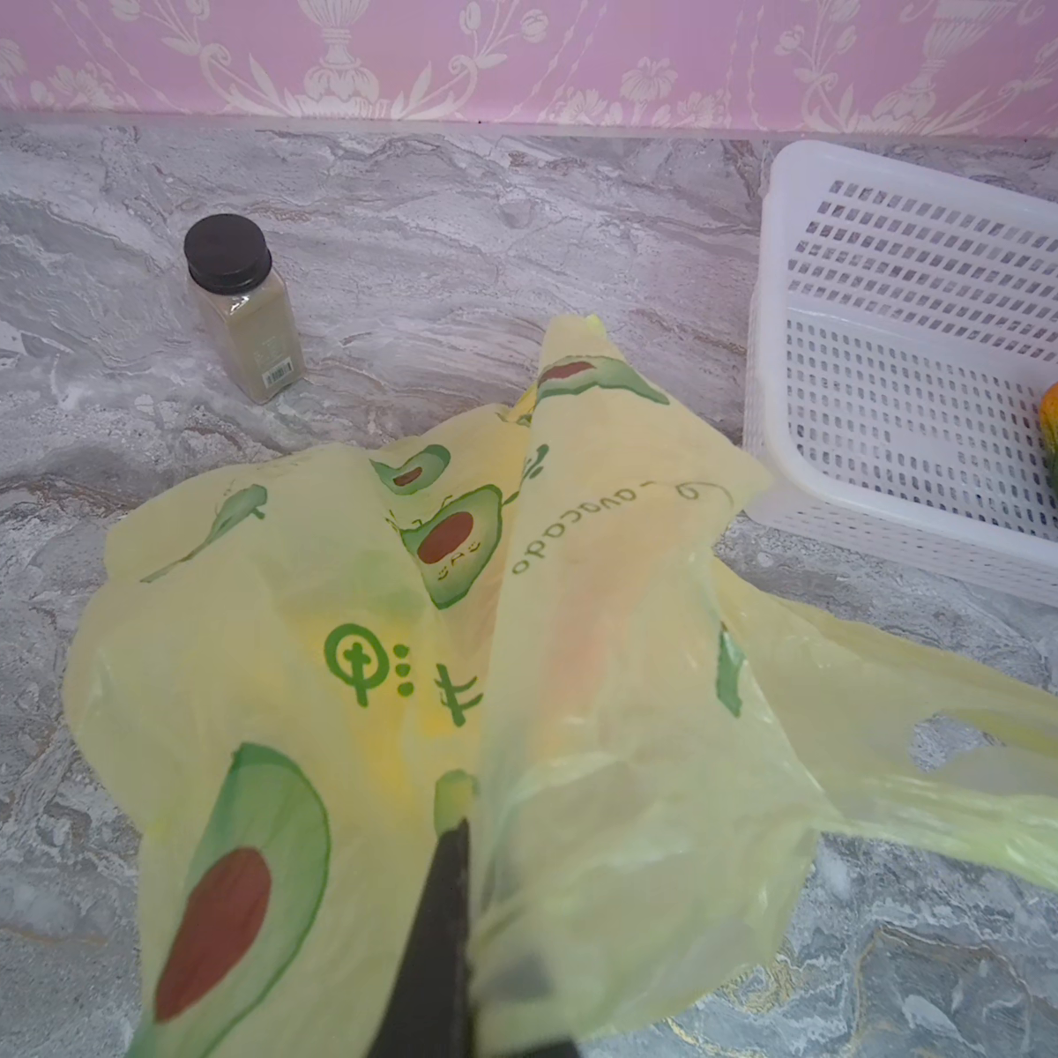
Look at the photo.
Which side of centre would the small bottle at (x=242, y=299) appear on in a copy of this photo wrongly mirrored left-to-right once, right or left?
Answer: right
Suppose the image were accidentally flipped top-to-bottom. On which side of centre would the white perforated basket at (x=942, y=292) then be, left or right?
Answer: right
